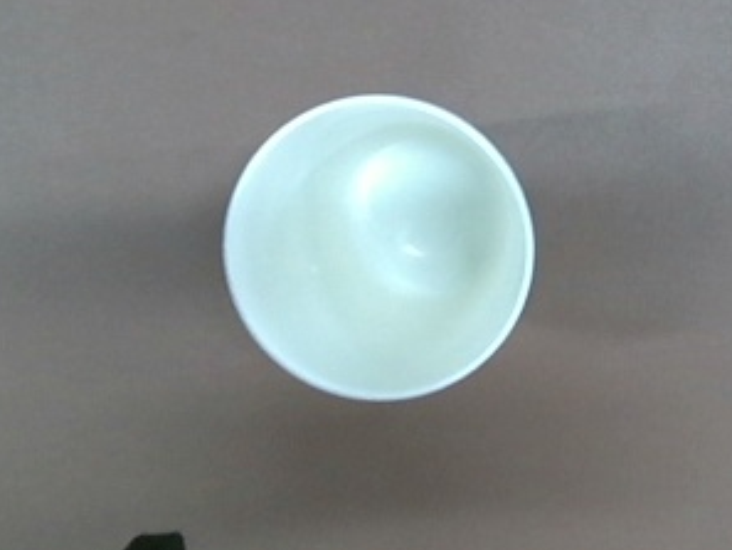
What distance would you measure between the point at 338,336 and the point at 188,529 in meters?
0.12

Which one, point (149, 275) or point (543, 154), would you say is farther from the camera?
point (149, 275)

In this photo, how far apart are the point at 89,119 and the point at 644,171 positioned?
0.605 ft

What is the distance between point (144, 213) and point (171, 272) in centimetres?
2.2

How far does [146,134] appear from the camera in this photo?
0.33m

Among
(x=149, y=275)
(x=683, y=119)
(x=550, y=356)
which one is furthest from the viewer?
(x=149, y=275)

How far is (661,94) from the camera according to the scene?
0.962 ft

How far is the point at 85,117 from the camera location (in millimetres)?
333

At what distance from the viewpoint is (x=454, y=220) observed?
1.014 ft

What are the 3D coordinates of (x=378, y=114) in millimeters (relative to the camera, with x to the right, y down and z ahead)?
(3, -41, 246)

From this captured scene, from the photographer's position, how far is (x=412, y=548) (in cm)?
33.3

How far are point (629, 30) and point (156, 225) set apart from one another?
6.67 inches

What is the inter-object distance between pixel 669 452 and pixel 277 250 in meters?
0.15

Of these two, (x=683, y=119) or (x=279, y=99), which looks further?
(x=279, y=99)

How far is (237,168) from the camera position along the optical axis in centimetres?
32.6

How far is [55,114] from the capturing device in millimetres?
335

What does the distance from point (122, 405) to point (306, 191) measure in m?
0.12

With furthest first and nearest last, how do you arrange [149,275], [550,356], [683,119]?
[149,275] → [550,356] → [683,119]

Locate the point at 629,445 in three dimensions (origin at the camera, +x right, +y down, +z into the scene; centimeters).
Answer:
(8.7, 5.7, 31.2)

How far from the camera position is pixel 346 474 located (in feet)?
1.10

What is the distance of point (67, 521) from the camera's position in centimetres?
35.6

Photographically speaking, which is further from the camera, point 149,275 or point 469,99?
point 149,275

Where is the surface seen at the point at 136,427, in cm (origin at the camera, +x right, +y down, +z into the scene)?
(-7.6, 5.1, 34.6)
